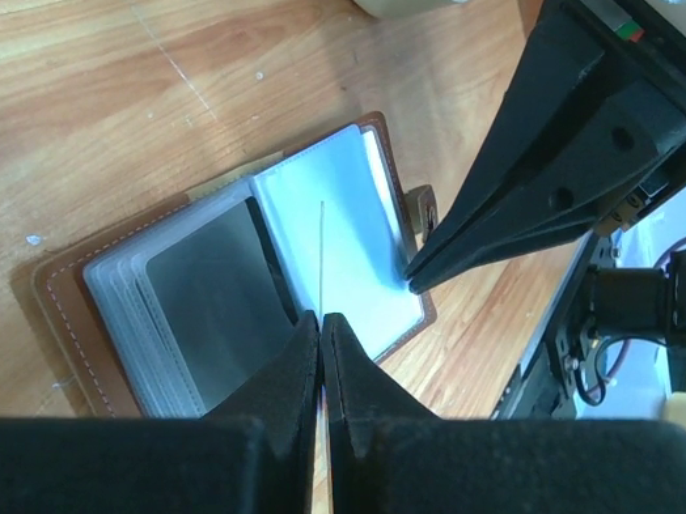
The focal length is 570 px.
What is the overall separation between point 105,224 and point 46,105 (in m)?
0.036

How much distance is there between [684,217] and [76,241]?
2.635 feet

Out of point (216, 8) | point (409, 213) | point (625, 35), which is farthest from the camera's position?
point (409, 213)

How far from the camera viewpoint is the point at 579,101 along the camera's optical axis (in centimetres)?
18.2

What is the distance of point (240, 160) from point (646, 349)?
0.732 metres

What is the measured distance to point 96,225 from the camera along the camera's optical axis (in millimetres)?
161

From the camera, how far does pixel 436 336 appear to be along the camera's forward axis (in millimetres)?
317

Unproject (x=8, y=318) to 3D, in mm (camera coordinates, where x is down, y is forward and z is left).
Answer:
(16, 142, 86)

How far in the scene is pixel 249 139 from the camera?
0.208 meters

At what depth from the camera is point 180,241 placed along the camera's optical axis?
0.526ft

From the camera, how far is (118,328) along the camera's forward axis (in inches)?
6.02

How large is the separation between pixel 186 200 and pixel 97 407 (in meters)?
0.069

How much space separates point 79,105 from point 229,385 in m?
0.093

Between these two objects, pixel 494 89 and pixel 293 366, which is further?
pixel 494 89

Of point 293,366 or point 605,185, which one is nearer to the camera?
point 293,366

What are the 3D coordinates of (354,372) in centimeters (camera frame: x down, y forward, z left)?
(2.0, 9.7, -0.2)

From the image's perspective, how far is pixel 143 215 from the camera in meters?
0.172

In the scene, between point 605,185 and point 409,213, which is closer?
point 605,185

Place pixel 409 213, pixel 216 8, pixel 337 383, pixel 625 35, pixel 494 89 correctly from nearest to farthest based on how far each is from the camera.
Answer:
pixel 337 383 → pixel 625 35 → pixel 216 8 → pixel 409 213 → pixel 494 89

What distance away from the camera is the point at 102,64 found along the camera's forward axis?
162 millimetres

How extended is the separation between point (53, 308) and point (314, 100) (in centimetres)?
13.7

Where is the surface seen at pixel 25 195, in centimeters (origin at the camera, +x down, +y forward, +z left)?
(-1.6, 14.5, 8.4)

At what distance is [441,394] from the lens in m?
0.320
